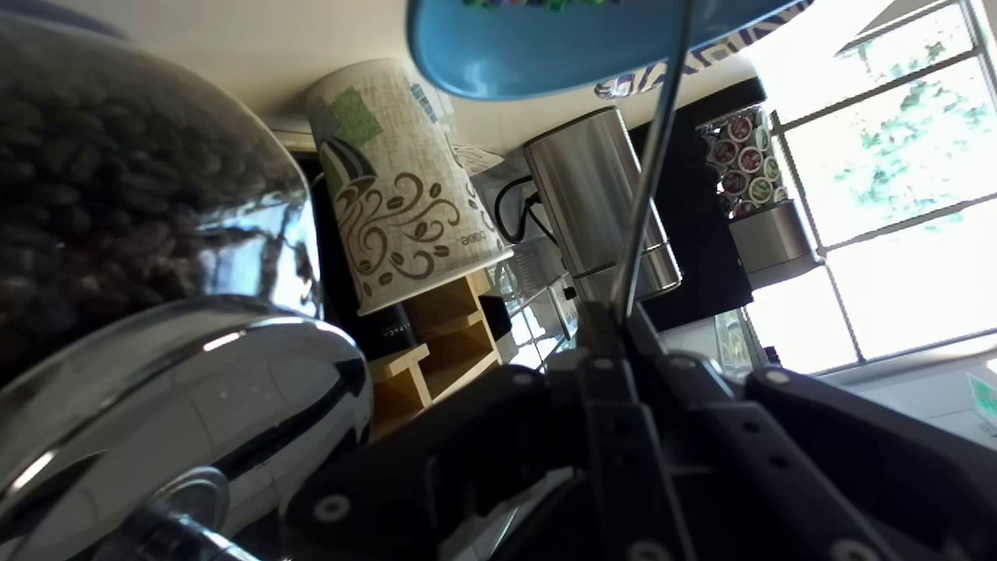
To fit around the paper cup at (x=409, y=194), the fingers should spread 6.7 cm.
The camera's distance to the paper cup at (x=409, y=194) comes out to 27.1 cm.
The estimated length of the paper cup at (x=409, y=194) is 11.3 cm.
